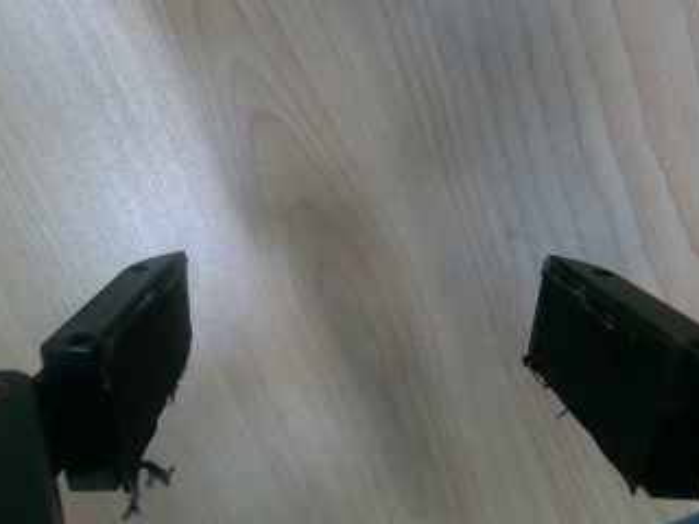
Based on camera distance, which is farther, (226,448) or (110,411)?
(226,448)

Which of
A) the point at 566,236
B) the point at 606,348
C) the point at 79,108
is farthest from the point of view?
the point at 566,236

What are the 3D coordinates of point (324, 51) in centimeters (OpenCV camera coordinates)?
(-0.8, -6.3, 14.1)

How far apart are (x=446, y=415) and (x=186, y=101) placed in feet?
0.448

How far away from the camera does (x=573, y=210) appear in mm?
161

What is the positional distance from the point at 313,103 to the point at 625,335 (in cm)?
10.4

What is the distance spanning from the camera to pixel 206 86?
0.139 meters

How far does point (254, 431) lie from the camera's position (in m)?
0.165

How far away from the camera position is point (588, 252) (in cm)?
16.5

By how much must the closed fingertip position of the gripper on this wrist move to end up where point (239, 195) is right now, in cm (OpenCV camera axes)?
(-3.5, -2.7, 3.4)

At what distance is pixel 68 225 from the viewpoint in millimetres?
142

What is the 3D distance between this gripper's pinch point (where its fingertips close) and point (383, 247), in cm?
4.6

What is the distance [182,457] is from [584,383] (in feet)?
0.441

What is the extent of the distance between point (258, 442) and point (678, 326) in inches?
5.27

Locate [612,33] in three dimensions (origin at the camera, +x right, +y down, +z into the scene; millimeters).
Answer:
(79, -69, 149)

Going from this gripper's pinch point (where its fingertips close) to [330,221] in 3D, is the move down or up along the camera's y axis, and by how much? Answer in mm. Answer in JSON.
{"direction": "up", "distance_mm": 19}

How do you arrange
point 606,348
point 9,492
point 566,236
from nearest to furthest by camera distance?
1. point 9,492
2. point 606,348
3. point 566,236

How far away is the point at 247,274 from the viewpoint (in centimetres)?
15.2

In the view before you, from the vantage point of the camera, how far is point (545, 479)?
18.3cm

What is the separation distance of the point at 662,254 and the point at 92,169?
0.188 metres

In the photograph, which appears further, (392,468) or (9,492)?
(392,468)

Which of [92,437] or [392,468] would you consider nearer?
[92,437]

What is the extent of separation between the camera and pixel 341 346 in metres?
0.162

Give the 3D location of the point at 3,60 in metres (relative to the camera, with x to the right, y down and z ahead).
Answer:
(-0.101, -0.059, 0.130)

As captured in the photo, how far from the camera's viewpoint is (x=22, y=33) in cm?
12.9

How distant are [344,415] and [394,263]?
57 millimetres

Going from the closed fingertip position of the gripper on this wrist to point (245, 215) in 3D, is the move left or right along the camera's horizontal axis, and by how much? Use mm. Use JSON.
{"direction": "left", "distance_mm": 33}
